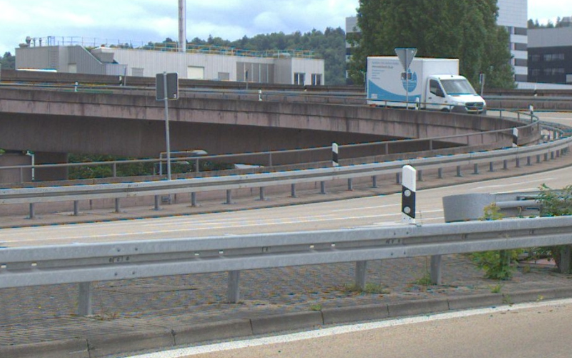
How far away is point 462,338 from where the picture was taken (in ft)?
56.4

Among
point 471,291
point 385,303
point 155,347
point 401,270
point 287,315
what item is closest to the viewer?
point 155,347

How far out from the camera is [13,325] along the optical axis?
16338 millimetres

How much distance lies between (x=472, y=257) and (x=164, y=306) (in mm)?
7152

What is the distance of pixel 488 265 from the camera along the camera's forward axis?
2418cm

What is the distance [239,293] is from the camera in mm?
19610

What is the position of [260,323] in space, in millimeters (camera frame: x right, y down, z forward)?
(-199, 1151, 17167)

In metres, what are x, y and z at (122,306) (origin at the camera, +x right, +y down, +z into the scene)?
(-1.39, 1.07, 18.07)

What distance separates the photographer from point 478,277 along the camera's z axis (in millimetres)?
22282

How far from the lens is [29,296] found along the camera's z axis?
61.4 ft

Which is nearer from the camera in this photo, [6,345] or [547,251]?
[6,345]

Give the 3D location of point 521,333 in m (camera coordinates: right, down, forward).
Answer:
(1.93, 1.25, 17.63)

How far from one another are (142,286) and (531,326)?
12.6 feet

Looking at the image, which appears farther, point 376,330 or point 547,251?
point 547,251

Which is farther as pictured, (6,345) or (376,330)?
(376,330)

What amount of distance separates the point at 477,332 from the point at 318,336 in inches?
55.6

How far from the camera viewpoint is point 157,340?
16.1 m

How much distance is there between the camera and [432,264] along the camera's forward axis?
23678 mm

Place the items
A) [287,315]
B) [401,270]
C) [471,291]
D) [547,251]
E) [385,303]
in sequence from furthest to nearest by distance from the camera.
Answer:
[547,251]
[401,270]
[471,291]
[385,303]
[287,315]

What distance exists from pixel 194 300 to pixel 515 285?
415 centimetres

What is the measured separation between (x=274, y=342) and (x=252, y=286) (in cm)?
190

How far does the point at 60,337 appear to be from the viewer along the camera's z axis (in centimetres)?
1563

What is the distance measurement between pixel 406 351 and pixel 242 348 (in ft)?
4.09
